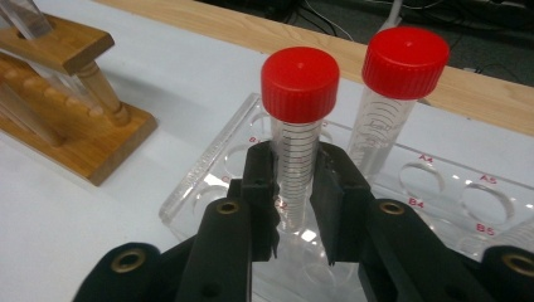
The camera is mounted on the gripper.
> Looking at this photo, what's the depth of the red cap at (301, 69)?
About 5.8 centimeters.
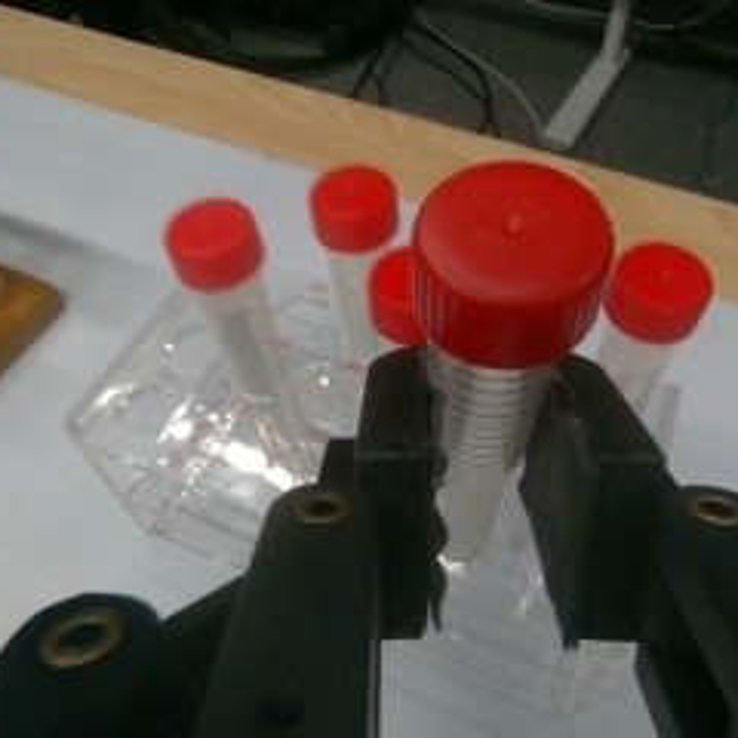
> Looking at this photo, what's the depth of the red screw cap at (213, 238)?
About 14.6 centimeters.
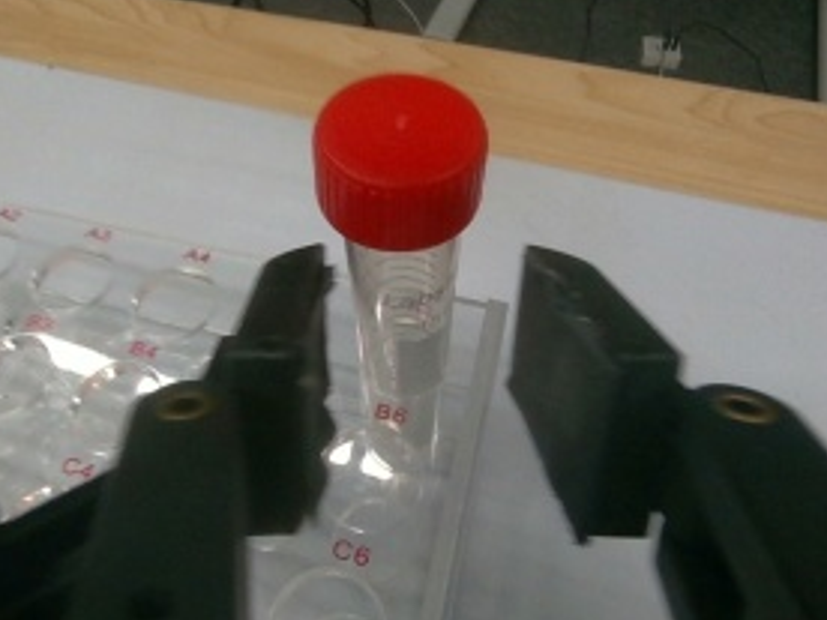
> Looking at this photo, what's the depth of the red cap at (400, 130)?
About 7.6 centimeters.
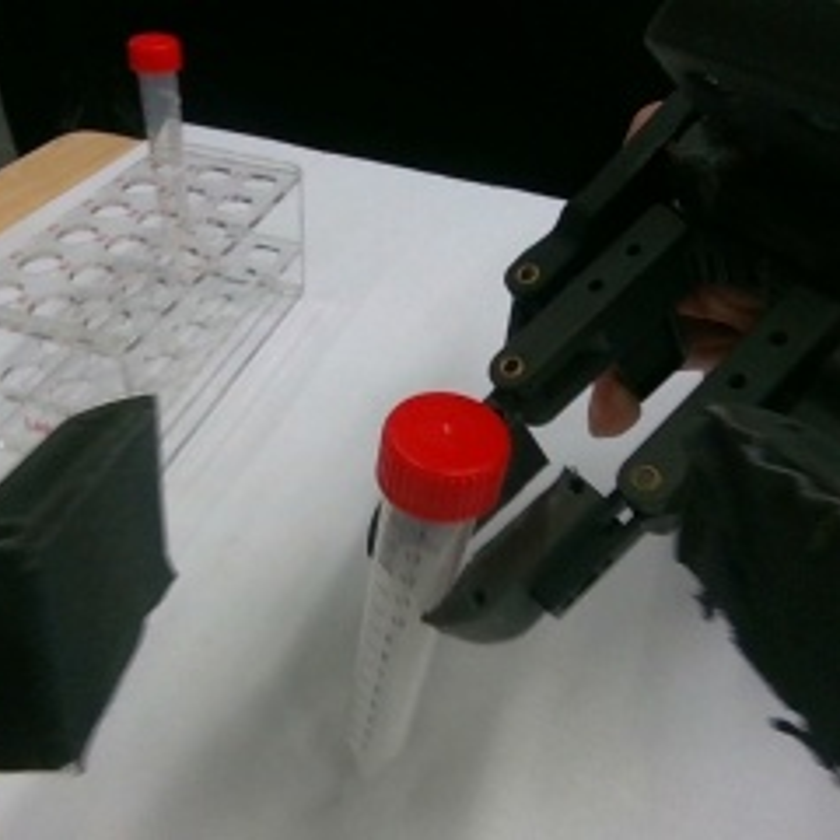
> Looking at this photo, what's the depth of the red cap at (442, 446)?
About 12.1 centimeters.
